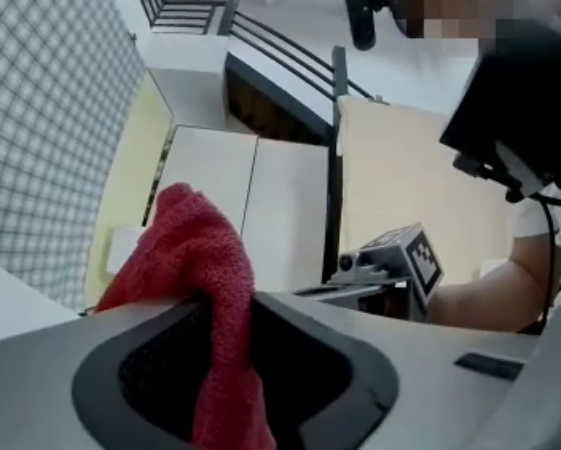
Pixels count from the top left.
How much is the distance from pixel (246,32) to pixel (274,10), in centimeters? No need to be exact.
163

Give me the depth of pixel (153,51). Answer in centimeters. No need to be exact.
193

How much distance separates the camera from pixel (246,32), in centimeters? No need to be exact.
235

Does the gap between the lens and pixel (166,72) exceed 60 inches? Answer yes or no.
Yes

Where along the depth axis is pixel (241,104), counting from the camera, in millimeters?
2965

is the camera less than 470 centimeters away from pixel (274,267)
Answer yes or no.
Yes

